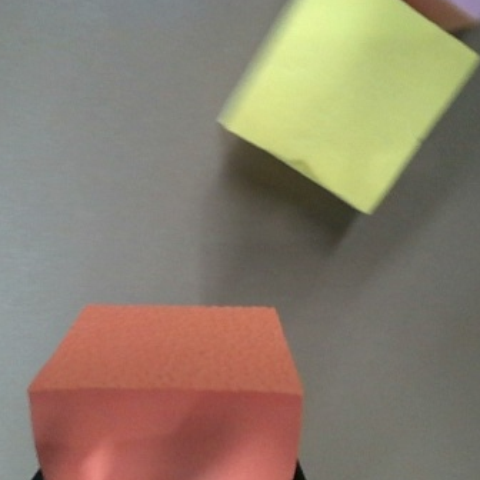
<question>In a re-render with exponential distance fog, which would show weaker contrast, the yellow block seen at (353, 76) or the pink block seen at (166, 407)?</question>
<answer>the yellow block</answer>
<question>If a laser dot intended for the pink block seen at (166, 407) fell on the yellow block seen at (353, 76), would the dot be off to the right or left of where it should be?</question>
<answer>right</answer>
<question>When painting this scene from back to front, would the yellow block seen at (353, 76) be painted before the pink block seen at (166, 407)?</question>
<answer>yes</answer>
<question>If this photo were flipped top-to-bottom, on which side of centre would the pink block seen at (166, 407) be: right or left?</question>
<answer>left</answer>
